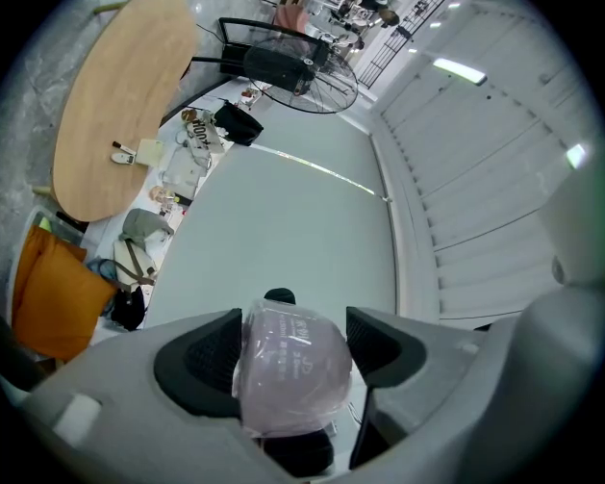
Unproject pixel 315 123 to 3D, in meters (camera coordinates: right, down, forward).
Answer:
(0.212, -1.821, 1.848)

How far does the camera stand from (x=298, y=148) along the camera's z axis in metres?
1.50

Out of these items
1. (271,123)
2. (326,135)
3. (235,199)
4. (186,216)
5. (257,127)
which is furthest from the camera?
(326,135)

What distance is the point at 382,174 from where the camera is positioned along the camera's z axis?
77.83 inches

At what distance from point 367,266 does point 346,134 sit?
2221 millimetres

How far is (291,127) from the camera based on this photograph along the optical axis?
160.9cm

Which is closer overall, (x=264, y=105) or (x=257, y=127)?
(x=257, y=127)

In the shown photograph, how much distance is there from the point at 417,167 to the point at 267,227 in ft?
7.71

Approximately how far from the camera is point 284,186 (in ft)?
4.10

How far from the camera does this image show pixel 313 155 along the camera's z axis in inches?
60.82

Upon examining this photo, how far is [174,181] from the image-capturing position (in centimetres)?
74.4

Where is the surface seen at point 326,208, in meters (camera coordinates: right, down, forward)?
(0.228, -0.319, 1.339)

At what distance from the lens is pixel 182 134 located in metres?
0.73

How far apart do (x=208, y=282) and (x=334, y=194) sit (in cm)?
134.4

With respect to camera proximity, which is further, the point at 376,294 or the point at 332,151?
the point at 332,151

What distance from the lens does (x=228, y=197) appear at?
1021mm

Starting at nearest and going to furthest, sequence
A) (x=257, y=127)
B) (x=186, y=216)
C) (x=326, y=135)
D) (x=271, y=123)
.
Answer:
1. (x=186, y=216)
2. (x=257, y=127)
3. (x=271, y=123)
4. (x=326, y=135)

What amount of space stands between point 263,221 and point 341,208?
0.80 m

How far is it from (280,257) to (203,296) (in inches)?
22.27

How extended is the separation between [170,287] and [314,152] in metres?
1.88

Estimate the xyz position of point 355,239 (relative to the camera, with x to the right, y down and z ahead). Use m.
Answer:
(0.509, -0.027, 1.349)

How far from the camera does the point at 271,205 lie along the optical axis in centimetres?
113.8

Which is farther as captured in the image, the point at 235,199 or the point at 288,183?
the point at 288,183
